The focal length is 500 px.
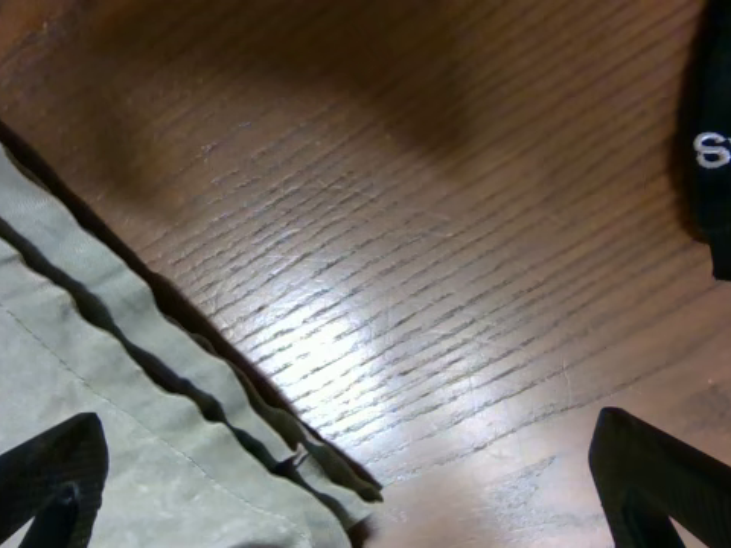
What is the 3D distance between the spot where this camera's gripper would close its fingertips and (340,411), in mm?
65

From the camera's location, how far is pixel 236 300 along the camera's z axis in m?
0.14

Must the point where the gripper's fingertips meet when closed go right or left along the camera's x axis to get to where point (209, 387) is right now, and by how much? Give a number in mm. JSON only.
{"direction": "left", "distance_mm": 44}

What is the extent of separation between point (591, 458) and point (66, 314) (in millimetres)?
139

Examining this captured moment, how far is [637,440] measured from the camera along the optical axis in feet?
0.28

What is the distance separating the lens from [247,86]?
119 mm

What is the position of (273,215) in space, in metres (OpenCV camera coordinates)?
(-0.025, -0.016, 0.132)

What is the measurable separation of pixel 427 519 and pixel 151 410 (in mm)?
105

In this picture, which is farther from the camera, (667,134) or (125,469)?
(125,469)

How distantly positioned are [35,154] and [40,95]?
0.01 m

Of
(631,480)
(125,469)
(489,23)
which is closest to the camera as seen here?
(631,480)

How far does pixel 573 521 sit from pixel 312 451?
0.336 feet

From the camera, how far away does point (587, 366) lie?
0.520 feet

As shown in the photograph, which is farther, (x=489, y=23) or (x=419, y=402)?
(x=419, y=402)

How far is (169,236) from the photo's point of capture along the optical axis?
0.13 meters

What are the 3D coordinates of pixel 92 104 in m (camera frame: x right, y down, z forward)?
(-0.067, -0.042, 0.118)

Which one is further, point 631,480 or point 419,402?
point 419,402

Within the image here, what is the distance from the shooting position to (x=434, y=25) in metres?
0.12

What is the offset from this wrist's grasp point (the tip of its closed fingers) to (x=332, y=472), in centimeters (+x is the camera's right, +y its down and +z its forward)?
(-0.7, 3.3, 7.3)

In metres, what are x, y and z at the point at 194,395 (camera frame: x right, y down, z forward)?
(-0.054, 0.038, 0.152)

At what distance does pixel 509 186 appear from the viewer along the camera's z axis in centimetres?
13.4

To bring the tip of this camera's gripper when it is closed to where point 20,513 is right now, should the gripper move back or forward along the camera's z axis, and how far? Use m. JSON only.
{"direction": "back", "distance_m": 0.027}

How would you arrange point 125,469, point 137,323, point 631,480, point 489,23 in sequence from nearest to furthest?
point 631,480, point 489,23, point 137,323, point 125,469

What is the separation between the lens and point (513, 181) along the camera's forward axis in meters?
0.13

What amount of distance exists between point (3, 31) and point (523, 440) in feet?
0.61

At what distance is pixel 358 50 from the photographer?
0.387 ft

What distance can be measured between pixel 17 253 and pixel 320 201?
8.4cm
